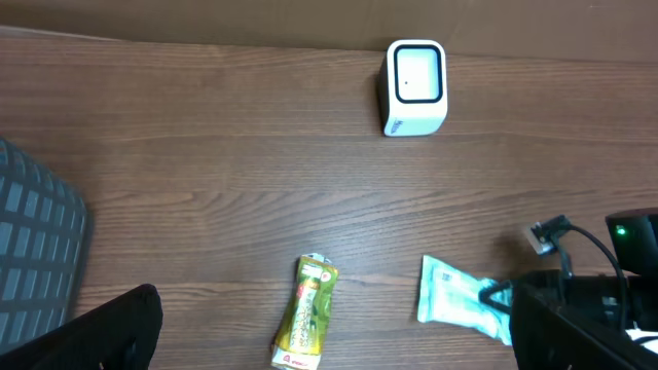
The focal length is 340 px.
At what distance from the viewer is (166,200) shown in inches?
18.20

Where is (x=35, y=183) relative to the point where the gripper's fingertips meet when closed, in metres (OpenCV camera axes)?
(-0.280, -0.036, 0.219)

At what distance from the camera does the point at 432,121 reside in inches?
19.48

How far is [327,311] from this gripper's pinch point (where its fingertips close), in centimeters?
34.5

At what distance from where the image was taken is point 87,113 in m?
0.487

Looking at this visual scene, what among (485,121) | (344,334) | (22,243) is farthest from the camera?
(485,121)

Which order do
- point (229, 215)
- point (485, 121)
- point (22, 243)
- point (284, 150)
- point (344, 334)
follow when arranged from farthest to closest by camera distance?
point (485, 121) > point (284, 150) > point (229, 215) > point (344, 334) > point (22, 243)

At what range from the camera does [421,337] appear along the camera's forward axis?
44.7 cm

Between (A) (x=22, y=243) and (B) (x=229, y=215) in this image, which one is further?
(B) (x=229, y=215)

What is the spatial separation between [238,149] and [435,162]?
306 mm

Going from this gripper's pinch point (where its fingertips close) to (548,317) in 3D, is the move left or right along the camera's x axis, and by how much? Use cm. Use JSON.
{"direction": "right", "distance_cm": 5.0}

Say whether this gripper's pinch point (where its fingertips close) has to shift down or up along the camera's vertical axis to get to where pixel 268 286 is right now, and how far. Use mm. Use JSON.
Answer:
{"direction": "down", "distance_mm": 100}

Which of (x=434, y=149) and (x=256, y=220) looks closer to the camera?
(x=256, y=220)

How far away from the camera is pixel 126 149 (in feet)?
1.566

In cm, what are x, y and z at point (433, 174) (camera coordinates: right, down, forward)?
(15.9, -1.9, 52.2)

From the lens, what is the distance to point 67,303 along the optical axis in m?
0.380

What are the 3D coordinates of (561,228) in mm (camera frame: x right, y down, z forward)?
(289, 53, 414)

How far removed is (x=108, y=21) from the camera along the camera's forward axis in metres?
0.512

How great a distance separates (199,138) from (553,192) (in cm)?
56.5

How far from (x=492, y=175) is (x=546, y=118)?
162 millimetres

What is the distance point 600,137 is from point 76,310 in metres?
0.846

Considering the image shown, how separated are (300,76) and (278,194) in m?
0.204

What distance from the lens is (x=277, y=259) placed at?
45.6 cm

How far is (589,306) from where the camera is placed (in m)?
0.354

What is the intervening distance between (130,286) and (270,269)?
0.179 meters

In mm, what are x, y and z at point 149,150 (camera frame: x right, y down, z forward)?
(-263, -51, 481)
